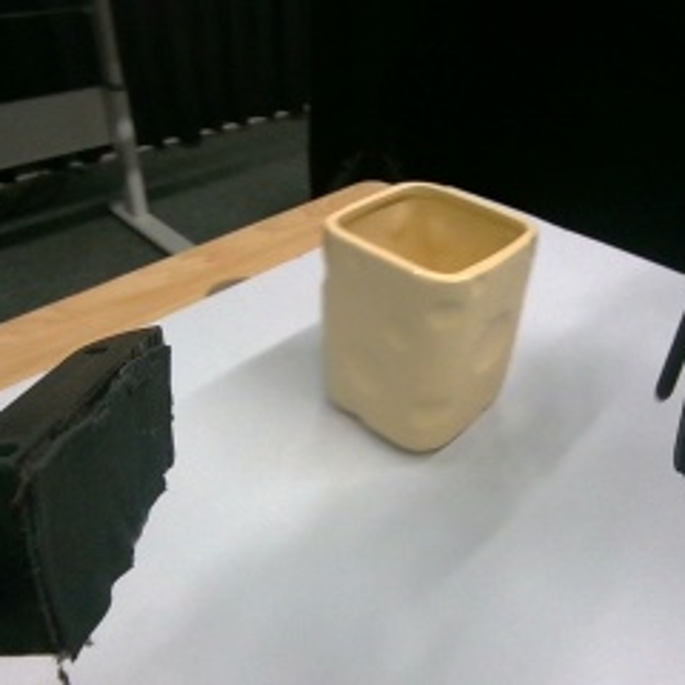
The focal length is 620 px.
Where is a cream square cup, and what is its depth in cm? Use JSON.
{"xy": [429, 249], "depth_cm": 34.9}
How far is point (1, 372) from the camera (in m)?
0.393
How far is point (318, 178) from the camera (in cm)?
160.1
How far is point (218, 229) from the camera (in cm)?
185.9
